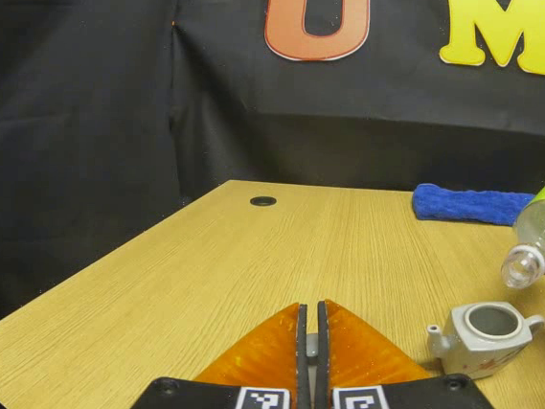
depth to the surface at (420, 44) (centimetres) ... 53.4
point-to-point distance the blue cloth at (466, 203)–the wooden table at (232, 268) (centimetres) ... 44.0
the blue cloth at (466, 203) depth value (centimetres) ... 49.2
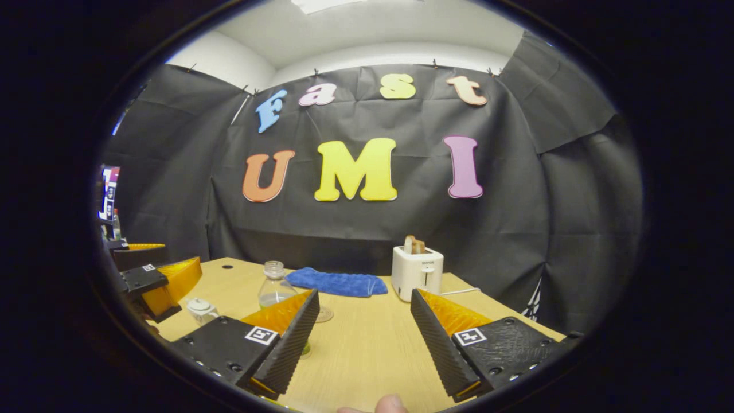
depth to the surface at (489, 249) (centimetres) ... 62.9
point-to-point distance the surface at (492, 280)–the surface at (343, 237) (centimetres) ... 68.7
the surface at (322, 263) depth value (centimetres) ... 77.5
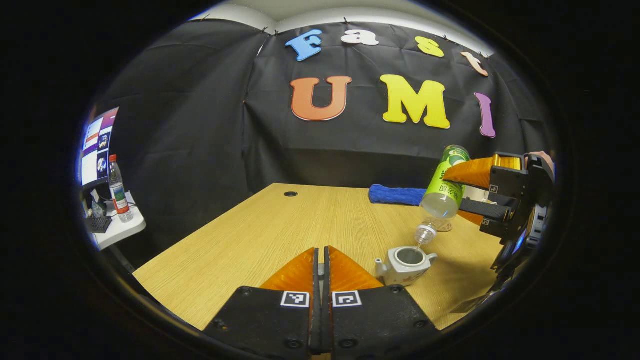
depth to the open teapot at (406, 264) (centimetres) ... 15.2
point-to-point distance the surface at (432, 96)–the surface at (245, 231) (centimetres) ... 90.8
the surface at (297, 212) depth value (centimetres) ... 44.5
